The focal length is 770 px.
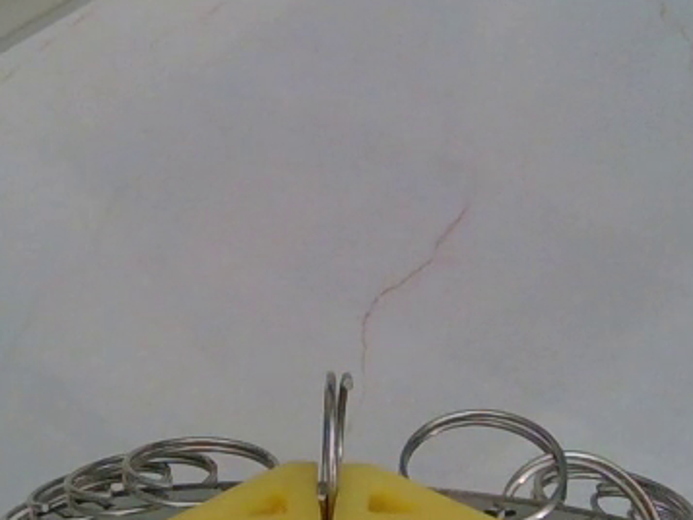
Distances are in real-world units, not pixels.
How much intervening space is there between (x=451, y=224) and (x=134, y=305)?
0.469ft

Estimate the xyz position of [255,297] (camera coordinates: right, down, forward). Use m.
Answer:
(-0.039, 0.016, 0.327)

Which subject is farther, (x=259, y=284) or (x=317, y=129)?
(x=317, y=129)

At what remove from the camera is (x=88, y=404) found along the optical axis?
1.021 feet

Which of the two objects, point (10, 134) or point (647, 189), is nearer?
point (647, 189)

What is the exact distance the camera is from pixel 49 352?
1.075ft

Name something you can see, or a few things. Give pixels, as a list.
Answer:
- keyring (332, 418)

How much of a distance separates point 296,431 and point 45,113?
0.240m

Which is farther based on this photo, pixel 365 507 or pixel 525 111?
pixel 525 111

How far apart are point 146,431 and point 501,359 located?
0.463 feet

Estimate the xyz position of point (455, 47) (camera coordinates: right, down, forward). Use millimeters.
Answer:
(56, -110, 391)

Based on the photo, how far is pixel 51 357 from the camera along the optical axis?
12.84 inches

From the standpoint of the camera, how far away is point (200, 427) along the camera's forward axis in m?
0.298

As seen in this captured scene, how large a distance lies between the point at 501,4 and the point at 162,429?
276 mm

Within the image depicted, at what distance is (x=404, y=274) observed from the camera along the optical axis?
0.323 metres

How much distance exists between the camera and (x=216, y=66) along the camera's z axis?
0.412m

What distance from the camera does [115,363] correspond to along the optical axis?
320 mm

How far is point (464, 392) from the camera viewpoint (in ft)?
0.954
